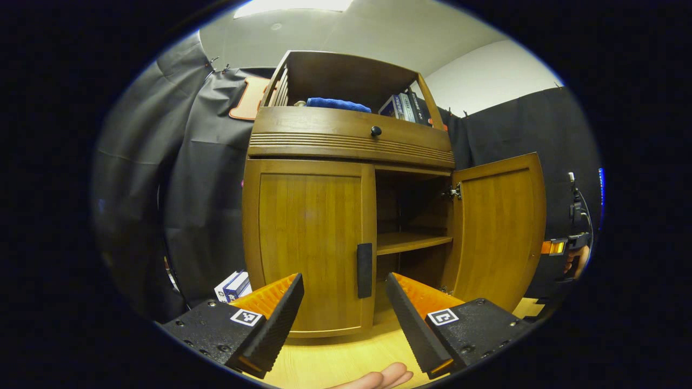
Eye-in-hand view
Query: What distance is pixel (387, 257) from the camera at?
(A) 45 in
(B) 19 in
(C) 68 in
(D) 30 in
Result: (D)
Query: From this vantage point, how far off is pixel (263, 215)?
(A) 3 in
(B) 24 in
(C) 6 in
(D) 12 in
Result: (D)
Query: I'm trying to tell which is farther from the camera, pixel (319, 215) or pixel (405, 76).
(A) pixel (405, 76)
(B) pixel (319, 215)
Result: (A)
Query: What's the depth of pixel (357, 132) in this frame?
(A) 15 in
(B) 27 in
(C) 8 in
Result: (A)
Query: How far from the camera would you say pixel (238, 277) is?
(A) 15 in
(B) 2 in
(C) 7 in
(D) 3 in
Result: (A)
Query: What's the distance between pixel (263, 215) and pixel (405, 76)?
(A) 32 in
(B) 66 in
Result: (A)
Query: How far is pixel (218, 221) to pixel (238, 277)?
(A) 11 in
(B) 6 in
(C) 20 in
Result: (A)
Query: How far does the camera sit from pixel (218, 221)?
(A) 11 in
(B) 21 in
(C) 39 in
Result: (B)
